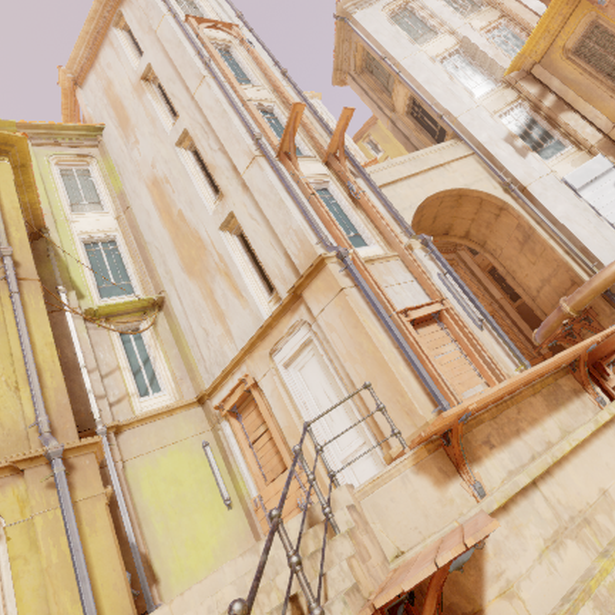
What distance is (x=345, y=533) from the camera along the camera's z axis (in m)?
4.63

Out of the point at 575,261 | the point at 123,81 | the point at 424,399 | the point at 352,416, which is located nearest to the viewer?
the point at 424,399

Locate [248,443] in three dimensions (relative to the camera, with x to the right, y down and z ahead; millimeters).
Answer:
(-1407, 3403, 12126)

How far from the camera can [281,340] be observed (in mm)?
11197

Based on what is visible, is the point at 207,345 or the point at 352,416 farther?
the point at 207,345

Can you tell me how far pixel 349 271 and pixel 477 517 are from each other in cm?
612

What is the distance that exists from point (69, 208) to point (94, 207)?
2.82 feet

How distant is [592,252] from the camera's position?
12569 mm

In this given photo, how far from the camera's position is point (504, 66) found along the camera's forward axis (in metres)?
15.9

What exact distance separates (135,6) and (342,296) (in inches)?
598

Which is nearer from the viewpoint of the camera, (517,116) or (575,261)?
(575,261)

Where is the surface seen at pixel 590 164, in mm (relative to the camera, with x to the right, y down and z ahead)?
(9208, -4660, 13507)

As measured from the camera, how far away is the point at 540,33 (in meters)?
14.6

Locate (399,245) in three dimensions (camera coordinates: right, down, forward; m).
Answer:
(2.41, -1.62, 11.45)

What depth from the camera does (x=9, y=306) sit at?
377 inches

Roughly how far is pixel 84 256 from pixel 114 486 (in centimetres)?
777

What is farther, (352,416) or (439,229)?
(439,229)

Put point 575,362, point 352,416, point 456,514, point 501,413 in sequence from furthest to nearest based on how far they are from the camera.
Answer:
1. point 352,416
2. point 575,362
3. point 501,413
4. point 456,514

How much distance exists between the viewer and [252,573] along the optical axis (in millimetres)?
5245

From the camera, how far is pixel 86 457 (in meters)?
8.35

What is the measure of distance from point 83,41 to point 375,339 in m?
18.6

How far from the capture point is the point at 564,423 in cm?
670

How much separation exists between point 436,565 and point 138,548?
8863mm
